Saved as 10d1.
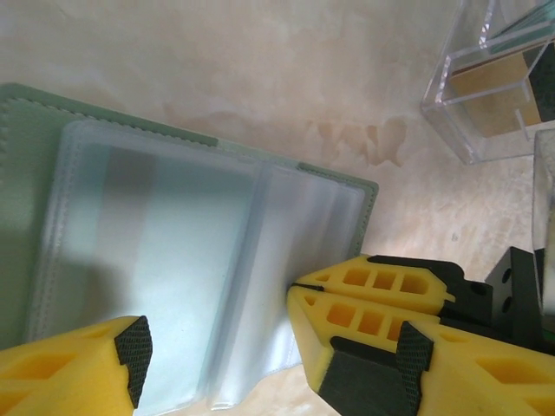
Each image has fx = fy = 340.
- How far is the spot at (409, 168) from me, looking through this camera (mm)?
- Somewhere near 211mm.
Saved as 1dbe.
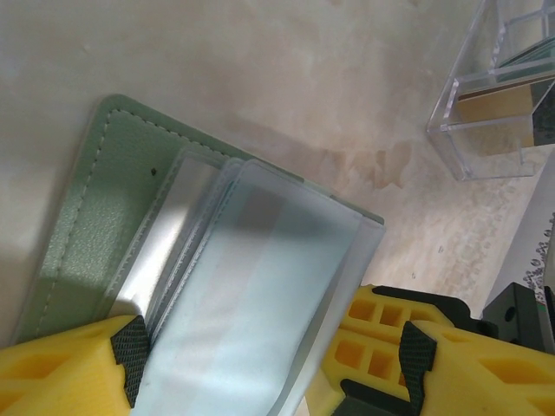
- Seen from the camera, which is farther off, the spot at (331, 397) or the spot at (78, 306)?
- The spot at (331, 397) lies farther out.
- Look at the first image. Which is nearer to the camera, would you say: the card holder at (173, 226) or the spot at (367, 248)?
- The card holder at (173, 226) is in front.
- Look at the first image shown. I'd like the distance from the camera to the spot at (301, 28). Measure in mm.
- Somewhere near 127mm.
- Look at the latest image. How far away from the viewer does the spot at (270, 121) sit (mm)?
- I'd say 112mm.
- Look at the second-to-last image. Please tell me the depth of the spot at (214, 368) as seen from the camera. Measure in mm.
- Maybe 136mm.
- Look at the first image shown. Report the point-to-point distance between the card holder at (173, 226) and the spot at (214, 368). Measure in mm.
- Roughly 66mm in a straight line.
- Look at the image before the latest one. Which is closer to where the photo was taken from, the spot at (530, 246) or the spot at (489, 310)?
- The spot at (489, 310), I think.
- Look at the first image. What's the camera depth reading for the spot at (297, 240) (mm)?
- Depth: 145mm.
